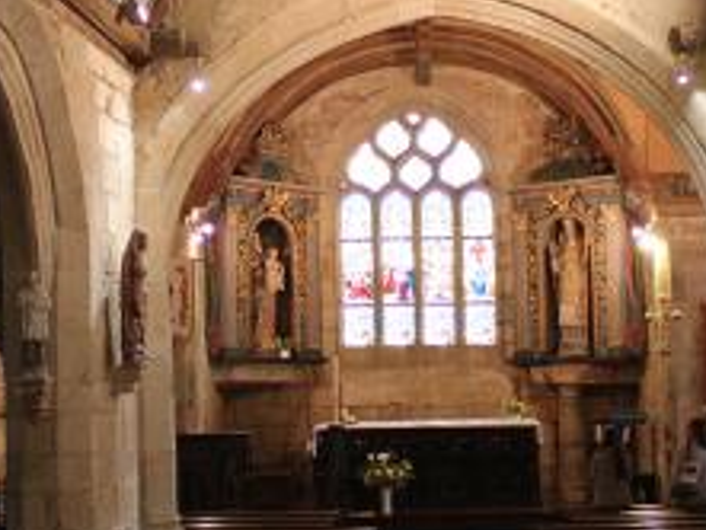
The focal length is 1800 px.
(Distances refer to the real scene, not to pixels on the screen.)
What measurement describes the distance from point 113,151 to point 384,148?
920 centimetres

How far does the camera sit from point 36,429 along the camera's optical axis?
45.3 ft

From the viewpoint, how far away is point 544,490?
22.8 metres

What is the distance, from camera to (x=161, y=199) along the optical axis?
16.4 meters

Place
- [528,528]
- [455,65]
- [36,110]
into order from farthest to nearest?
[455,65], [528,528], [36,110]

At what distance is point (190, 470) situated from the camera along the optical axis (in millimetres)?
20534

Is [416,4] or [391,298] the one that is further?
[391,298]

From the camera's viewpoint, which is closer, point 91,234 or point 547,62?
point 91,234

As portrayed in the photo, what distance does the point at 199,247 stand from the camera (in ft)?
72.4

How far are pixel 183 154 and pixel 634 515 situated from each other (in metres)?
5.15

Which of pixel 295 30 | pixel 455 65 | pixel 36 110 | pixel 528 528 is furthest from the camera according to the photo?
pixel 455 65

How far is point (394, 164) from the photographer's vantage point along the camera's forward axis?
2418cm

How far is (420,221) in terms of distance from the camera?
79.1 feet

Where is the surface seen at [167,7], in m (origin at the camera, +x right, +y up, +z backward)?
(-1.70, 2.35, -16.44)

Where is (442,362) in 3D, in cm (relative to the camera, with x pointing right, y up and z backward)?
(118, -128, -2386)

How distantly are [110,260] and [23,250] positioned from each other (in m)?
1.27

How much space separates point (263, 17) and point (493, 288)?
8654 mm

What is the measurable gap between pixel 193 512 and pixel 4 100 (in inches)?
325

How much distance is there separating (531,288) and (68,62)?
1076 cm

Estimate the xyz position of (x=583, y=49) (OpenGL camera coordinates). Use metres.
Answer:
(2.09, 1.96, -16.29)

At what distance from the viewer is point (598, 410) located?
22895 millimetres

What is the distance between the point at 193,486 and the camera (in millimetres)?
20556
